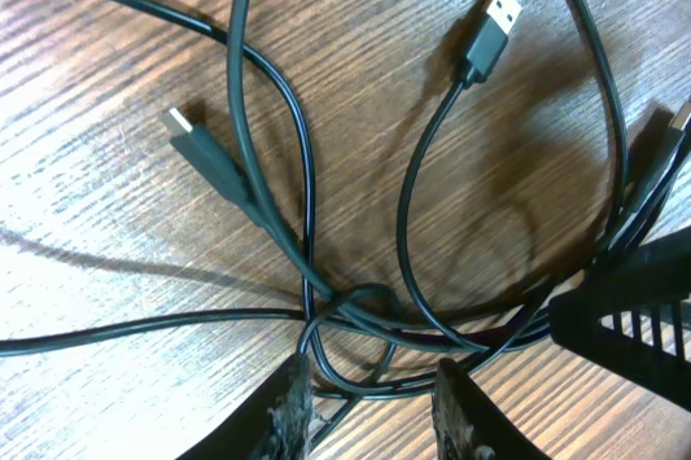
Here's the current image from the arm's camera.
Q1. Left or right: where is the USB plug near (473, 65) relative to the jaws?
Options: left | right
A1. right

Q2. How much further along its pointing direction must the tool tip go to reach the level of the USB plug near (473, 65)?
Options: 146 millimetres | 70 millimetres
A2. 70 millimetres

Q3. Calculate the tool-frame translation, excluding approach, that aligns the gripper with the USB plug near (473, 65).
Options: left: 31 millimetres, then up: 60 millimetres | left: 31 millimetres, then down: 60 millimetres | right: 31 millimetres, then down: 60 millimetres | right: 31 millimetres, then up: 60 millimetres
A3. right: 31 millimetres, then up: 60 millimetres

